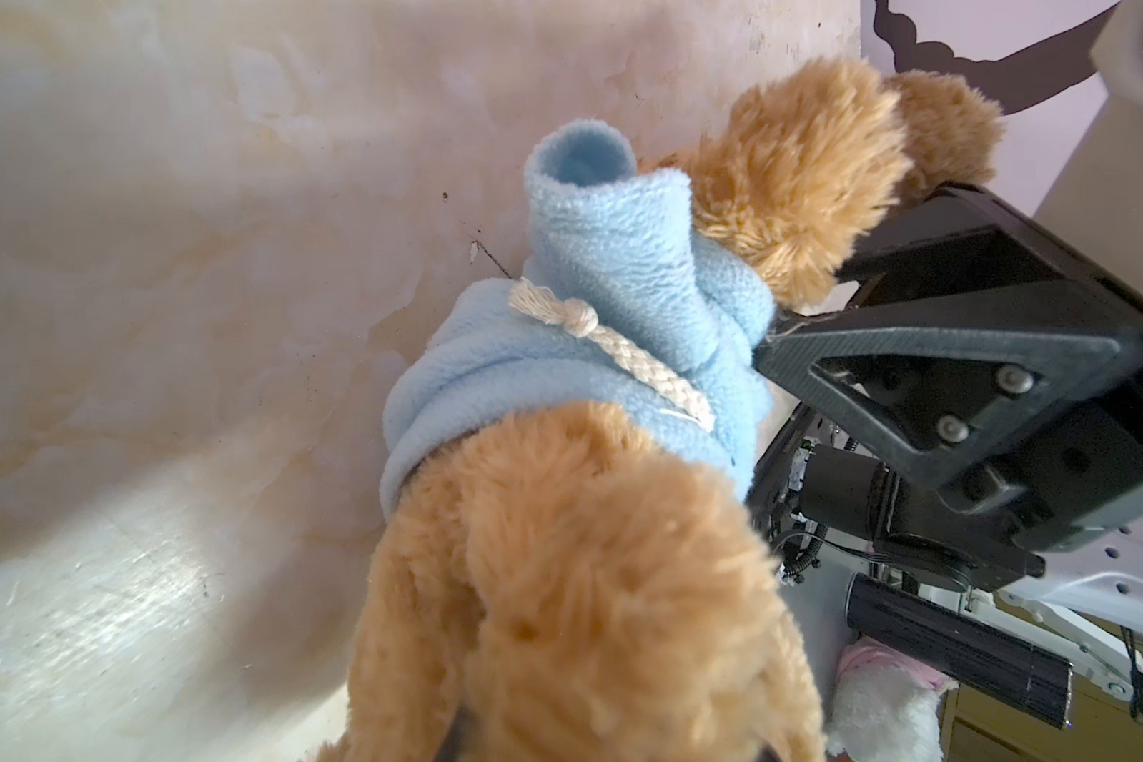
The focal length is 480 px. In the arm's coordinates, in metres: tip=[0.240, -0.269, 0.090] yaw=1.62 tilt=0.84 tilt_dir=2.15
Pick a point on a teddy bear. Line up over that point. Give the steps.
Teddy bear: at (577, 627)
Spot straight below the gripper: (358, 474)
Error right in the image ≈ -0.019 m, ignoring height (the point only appears right of the landing spot because of the viewpoint)
Error up in the image ≈ 0.017 m, ignoring height (the point only appears below the landing spot because of the viewpoint)
Image right, in the arm's axes = (cos(yaw), sin(yaw)) = (cos(1.62), sin(1.62)) = (-0.049, 0.999)
Image up, in the arm's axes = (-sin(yaw), cos(yaw)) = (-0.999, -0.049)
Move = error right × image right + error up × image up = -0.019 × (-0.049, 0.999) + 0.017 × (-0.999, -0.049) = (-0.016, -0.020) m
Goal = tip + move = (0.240, -0.269) + (-0.016, -0.020) = (0.224, -0.289) m
Distance to move = √((-0.016)² + (-0.020)²) = 0.026 m
Lined up before moving (within 0.02 m)? 0.026 ≥ 0.02, so no
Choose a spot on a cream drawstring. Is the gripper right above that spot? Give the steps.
Cream drawstring: at (535, 302)
Spot straight below the gripper: (358, 474)
Error right in the image ≈ 0.013 m
Error up in the image ≈ 0.052 m
Image right, in the arm's axes = (cos(yaw), sin(yaw)) = (cos(1.62), sin(1.62)) = (-0.049, 0.999)
Image up, in the arm's axes = (-sin(yaw), cos(yaw)) = (-0.999, -0.049)
Move = error right × image right + error up × image up = 0.013 × (-0.049, 0.999) + 0.052 × (-0.999, -0.049) = (-0.053, 0.010) m
Goal = tip + move = (0.240, -0.269) + (-0.053, 0.010) = (0.187, -0.259) m
Distance to move = √((-0.053)² + 0.010²) = 0.054 m
Lined up (within 0.02 m)? 0.054 ≥ 0.02, so no
